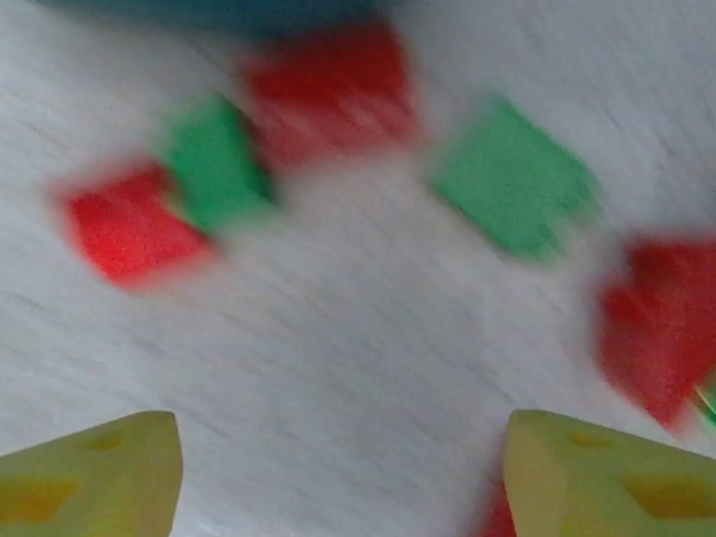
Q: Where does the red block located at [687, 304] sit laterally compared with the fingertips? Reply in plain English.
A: Roughly 0.086 meters right.
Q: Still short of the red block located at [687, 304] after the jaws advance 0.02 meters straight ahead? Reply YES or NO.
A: YES
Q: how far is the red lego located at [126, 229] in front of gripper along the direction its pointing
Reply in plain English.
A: The red lego located at [126, 229] is 0.076 meters ahead.
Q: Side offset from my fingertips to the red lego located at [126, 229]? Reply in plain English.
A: Looks like 0.058 meters left.
